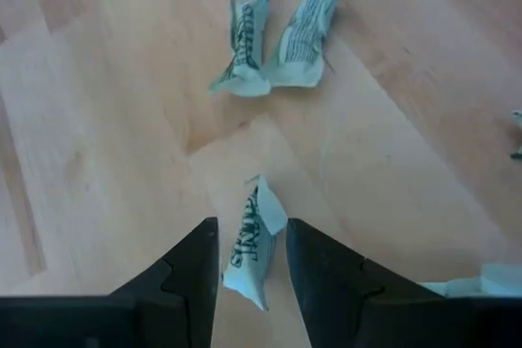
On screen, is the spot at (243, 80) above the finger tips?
yes
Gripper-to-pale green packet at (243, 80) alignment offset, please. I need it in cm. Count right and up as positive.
(-0.2, +4.8)
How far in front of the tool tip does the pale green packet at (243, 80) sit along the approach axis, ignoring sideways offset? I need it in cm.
4.8
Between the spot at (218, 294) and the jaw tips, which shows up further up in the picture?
the jaw tips
